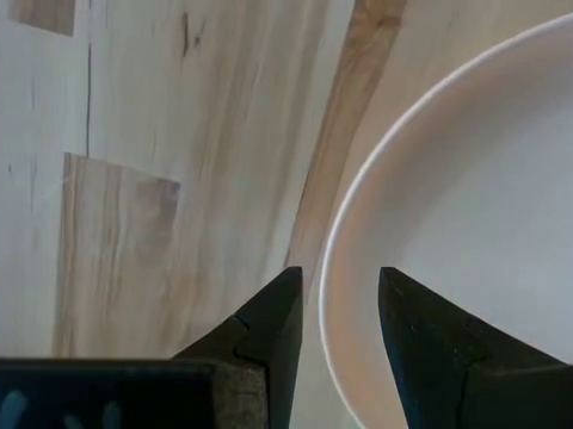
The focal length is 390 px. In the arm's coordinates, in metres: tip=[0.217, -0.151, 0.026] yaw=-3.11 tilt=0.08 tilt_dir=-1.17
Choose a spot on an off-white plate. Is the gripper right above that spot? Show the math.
Off-white plate: at (518, 196)
Going straight down, the gripper lands at: (341, 248)
Offset right in the image ~ 0.066 m
Offset up in the image ~ 0.017 m
Image right, in the arm's axes = (cos(yaw), sin(yaw)) = (cos(-3.11), sin(-3.11)) = (-1.000, -0.032)
Image up, in the arm's axes = (-sin(yaw), cos(yaw)) = (0.032, -1.000)
Move = offset right * image right + offset up * image up = 0.066 * (-1.000, -0.032) + 0.017 * (0.032, -1.000) = (-0.065, -0.019) m
New position = tip + move = (0.217, -0.151) + (-0.065, -0.019) = (0.152, -0.170) m
Distance to move = sqrt((-0.065)**2 + (-0.019)**2) = 0.068 m
Lined up (within 0.02 m)? 0.068 >= 0.02, so no
